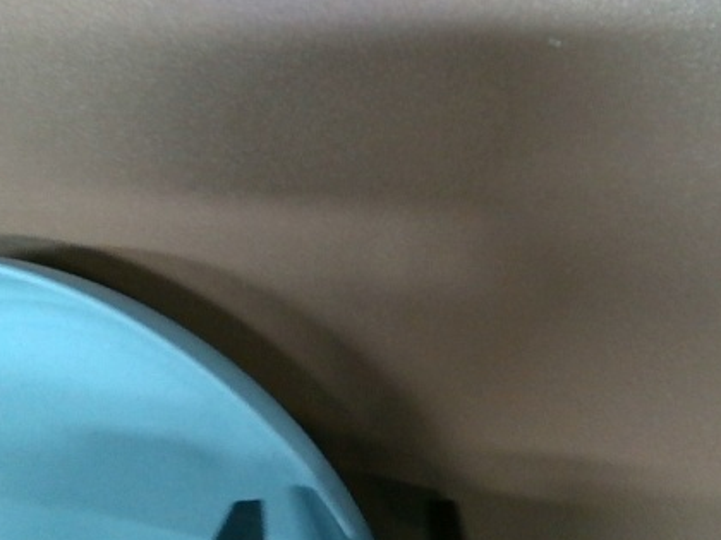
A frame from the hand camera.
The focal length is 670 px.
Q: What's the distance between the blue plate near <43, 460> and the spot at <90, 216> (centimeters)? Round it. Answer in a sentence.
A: Measured in 3D, the distance from the blue plate near <43, 460> to the spot at <90, 216> is 8 cm.
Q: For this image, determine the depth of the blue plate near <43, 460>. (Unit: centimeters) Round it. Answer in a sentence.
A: The camera depth at the blue plate near <43, 460> is 19 cm.
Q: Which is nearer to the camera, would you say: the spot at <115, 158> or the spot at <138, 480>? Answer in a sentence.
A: Checking the spot at <115, 158> against the spot at <138, 480>, the one with less depth is the spot at <115, 158>.
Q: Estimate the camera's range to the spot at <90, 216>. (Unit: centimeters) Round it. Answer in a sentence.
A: In this image, the depth of the spot at <90, 216> is roughly 16 cm.
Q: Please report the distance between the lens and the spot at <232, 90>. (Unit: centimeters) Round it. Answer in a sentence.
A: The camera sees the spot at <232, 90> at a depth of 14 cm.
